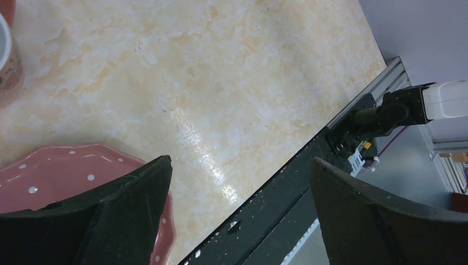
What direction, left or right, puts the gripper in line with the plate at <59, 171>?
The plate at <59, 171>? left.
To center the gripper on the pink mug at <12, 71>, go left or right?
Left.
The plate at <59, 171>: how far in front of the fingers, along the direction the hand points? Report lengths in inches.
Close to 1.8 in.
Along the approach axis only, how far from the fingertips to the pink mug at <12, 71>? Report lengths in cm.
Approximately 6.9 cm.
